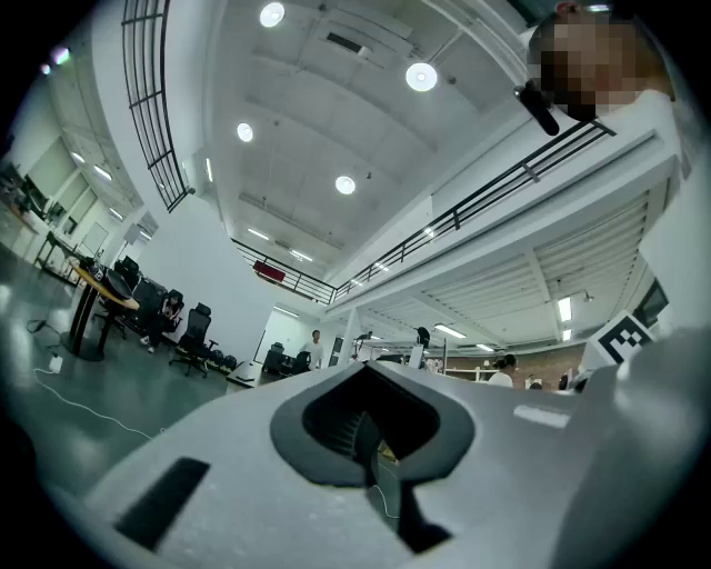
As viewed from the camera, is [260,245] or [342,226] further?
[260,245]

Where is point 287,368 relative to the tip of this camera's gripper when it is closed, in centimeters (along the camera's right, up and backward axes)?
(-61.6, -67.0, -115.8)

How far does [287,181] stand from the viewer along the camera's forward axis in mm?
4758

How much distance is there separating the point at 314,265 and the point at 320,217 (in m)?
3.245

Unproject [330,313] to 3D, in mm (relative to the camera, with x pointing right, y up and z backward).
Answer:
(-875, -948, -5036)

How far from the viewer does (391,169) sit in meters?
3.912

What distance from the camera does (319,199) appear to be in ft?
17.048

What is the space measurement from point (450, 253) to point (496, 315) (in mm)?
2343

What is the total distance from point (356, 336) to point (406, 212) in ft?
10.668

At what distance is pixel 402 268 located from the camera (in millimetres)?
2637

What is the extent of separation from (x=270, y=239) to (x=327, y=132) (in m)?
5.579

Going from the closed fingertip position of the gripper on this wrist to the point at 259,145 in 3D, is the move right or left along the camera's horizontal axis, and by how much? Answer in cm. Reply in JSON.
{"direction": "left", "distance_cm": 292.9}

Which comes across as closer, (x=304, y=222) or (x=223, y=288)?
(x=223, y=288)

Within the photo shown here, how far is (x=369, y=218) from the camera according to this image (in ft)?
17.929

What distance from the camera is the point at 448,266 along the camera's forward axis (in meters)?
1.980

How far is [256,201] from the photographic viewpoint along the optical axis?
567.0 centimetres

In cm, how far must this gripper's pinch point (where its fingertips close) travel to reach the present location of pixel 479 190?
314.7

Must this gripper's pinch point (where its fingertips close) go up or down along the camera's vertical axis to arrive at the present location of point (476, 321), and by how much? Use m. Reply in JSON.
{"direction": "down", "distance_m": 0.882}

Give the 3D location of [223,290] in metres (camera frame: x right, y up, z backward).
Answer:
(-3.011, -0.170, -3.149)

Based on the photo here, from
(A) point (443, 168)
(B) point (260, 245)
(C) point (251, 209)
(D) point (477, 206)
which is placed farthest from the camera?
(B) point (260, 245)

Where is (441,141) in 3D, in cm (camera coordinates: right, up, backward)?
(192.3, 330.6, -299.5)

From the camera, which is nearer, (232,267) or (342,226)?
(232,267)

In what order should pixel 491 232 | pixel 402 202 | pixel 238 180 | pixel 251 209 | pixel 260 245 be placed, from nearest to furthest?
pixel 491 232
pixel 402 202
pixel 238 180
pixel 251 209
pixel 260 245

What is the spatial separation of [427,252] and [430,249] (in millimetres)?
68

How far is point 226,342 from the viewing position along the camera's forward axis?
2.890 meters

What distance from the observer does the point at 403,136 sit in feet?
10.223

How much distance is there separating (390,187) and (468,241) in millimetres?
3394
